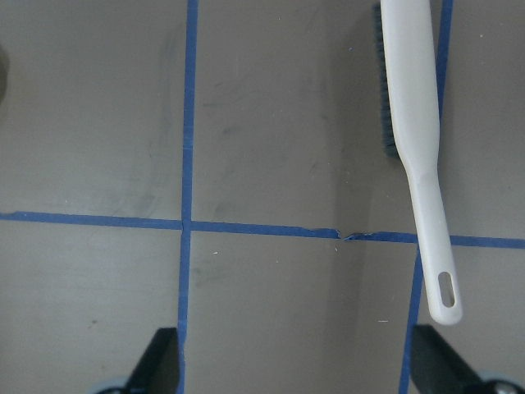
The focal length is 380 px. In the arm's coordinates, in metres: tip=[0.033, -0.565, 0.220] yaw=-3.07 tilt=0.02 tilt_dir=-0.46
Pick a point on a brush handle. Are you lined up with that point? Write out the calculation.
Brush handle: at (441, 287)
Going straight down, the gripper lands at: (281, 236)
Gap right in the image: about 0.125 m
Gap up in the image: about -0.027 m
Image right, in the arm's axes = (cos(yaw), sin(yaw)) = (cos(-3.07), sin(-3.07)) = (-0.997, -0.072)
Image up, in the arm's axes = (-sin(yaw), cos(yaw)) = (0.072, -0.997)
Move = gap right * image right + gap up * image up = 0.125 * (-0.997, -0.072) + (-0.027) * (0.072, -0.997) = (-0.127, 0.018) m
Target = tip + move = (0.033, -0.565) + (-0.127, 0.018) = (-0.094, -0.547) m
Distance to move = sqrt((-0.127)^2 + 0.018^2) = 0.128 m
Lined up (within 0.02 m)? 0.128 >= 0.02, so no
